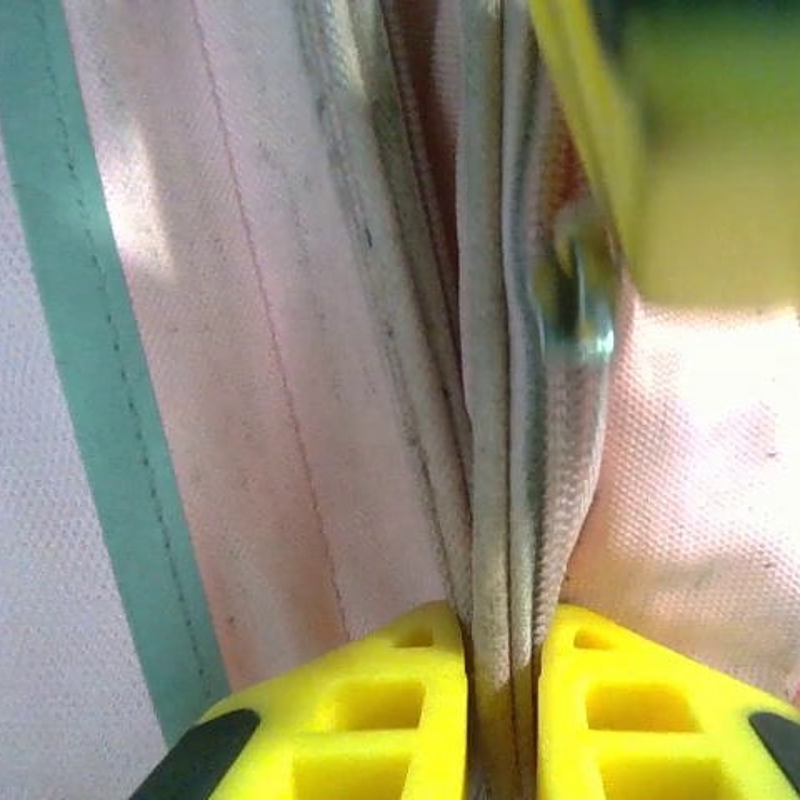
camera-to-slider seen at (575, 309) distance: 6.8 cm
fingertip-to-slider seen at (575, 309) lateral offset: 0.7 cm right
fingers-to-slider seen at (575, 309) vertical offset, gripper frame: 5.1 cm up
